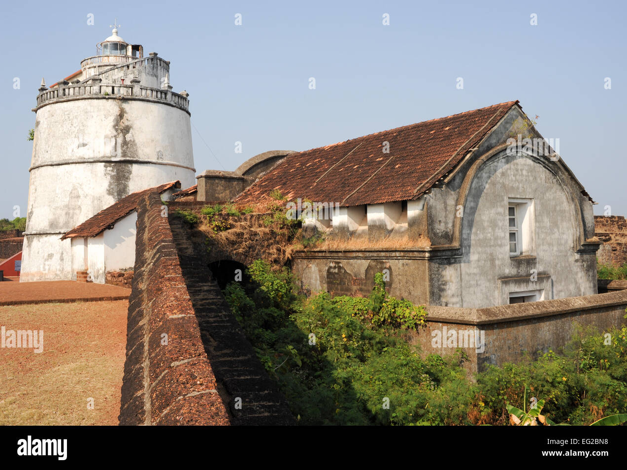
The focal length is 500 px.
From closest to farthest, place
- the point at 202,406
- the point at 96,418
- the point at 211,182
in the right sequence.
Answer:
the point at 202,406
the point at 96,418
the point at 211,182

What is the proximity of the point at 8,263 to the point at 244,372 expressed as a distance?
29636mm

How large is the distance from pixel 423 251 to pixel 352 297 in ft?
8.30

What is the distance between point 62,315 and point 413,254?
701cm

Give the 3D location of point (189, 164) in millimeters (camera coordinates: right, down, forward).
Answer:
(-5635, -3197, 22914)

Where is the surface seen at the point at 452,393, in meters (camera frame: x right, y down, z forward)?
(2.38, 2.73, 8.66)

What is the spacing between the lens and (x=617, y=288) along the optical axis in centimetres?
1470

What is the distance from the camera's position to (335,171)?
1538cm

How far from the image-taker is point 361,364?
10056 millimetres

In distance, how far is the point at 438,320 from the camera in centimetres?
1013

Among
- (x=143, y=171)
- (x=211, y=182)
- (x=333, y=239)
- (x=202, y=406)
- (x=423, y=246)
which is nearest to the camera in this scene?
(x=202, y=406)

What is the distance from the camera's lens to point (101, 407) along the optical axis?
17.4 feet

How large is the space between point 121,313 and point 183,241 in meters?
1.78

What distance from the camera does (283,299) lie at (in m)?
13.0

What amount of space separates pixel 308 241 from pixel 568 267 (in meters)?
7.07

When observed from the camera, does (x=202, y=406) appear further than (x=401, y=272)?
No

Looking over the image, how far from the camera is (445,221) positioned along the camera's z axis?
36.5ft

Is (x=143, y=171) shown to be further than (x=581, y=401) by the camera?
Yes

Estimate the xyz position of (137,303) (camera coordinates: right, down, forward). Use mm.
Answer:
(-1970, 770, 5638)

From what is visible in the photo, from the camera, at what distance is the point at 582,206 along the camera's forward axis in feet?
46.2

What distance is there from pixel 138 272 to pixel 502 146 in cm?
910

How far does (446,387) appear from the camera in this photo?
9066 mm

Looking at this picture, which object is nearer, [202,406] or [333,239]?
[202,406]
